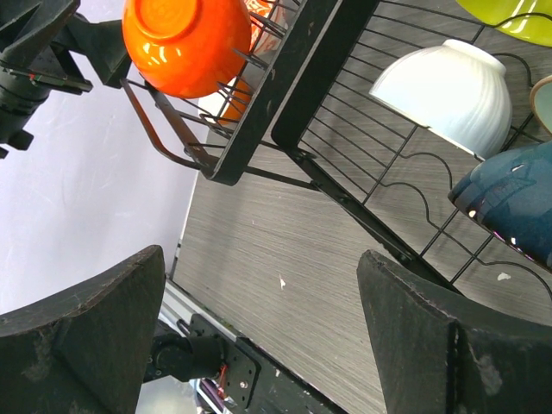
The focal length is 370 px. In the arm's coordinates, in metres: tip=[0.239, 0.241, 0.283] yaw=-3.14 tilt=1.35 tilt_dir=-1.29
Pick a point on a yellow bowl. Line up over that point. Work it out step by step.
Yellow bowl: pixel (545, 34)
Spot straight below the gripper: (505, 302)
Offset right in the image ~ 0.080 m
Offset up in the image ~ 0.211 m
Image right, in the arm's axes = (cos(yaw), sin(yaw)) = (cos(-3.14), sin(-3.14)) = (-1.000, -0.002)
Image up, in the arm's axes = (-sin(yaw), cos(yaw)) = (0.002, -1.000)
Move = offset right * image right + offset up * image up = 0.080 * (-1.000, -0.002) + 0.211 * (0.002, -1.000) = (-0.080, -0.211) m
Goal = tip + move = (0.239, 0.241) + (-0.080, -0.211) = (0.159, 0.030) m
Distance to move = sqrt((-0.080)**2 + (-0.211)**2) = 0.226 m
Lined up before moving (within 0.02 m)? 0.226 >= 0.02, so no
